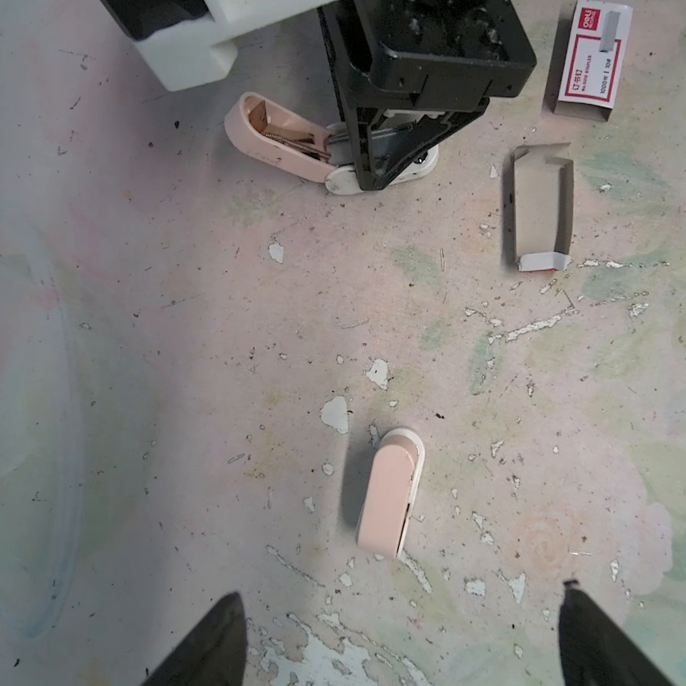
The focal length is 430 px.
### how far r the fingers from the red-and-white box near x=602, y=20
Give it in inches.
11

